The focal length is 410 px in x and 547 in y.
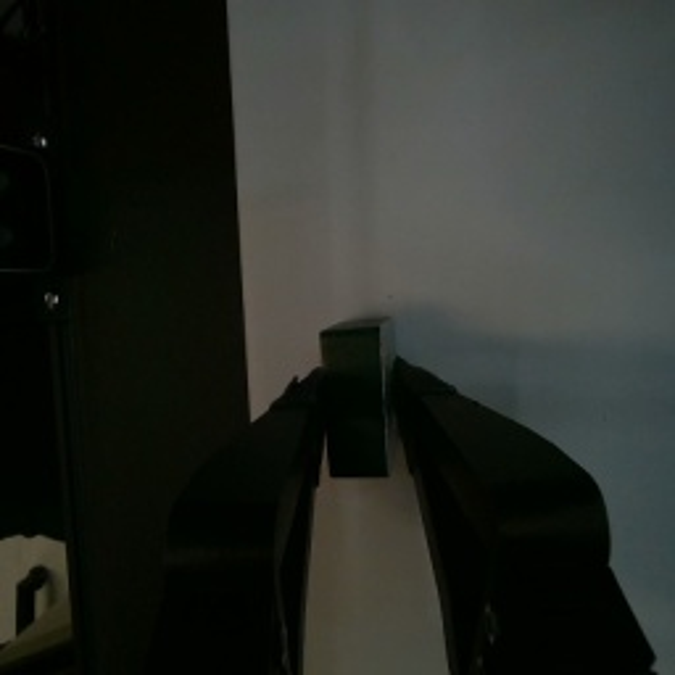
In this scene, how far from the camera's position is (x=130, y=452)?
0.651ft

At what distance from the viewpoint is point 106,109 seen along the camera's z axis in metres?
0.190

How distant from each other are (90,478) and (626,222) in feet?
0.813

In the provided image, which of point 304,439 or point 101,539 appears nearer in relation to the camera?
point 304,439

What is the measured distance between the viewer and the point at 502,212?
0.492 feet

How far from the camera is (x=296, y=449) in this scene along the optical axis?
0.302ft

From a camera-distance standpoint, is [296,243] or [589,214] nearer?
[589,214]

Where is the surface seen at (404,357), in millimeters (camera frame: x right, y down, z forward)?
(25, 6, 162)

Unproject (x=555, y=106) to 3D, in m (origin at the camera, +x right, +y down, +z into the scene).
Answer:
(0.076, -0.061, 0.144)

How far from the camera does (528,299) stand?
150mm

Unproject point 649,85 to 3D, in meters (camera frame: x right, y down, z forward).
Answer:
(0.104, -0.063, 0.137)

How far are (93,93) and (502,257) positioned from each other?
0.624 feet

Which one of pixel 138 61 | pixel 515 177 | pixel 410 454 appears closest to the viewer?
pixel 410 454

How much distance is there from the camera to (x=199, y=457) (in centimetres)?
18.9

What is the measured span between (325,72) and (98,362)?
0.147 m

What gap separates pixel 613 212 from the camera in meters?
0.141

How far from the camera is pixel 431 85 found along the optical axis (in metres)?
0.153

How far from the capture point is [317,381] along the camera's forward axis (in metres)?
0.127

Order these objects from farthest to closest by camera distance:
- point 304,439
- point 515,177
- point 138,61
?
1. point 138,61
2. point 515,177
3. point 304,439

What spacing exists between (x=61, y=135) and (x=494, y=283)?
0.205 meters

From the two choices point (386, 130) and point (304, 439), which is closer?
point (304, 439)

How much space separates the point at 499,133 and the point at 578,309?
55 millimetres

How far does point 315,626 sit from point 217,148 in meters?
0.159
